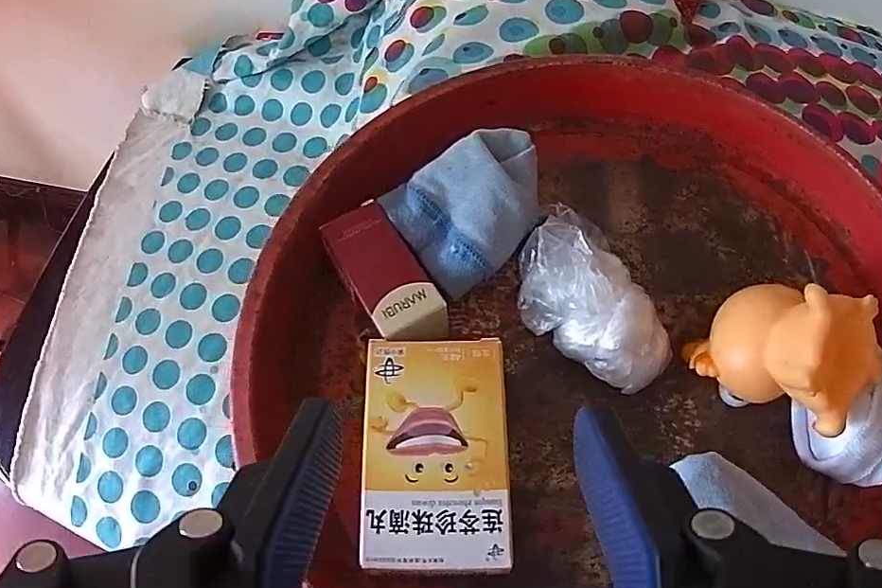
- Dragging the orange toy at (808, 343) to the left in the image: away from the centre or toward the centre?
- toward the centre
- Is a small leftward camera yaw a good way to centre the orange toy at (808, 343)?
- no
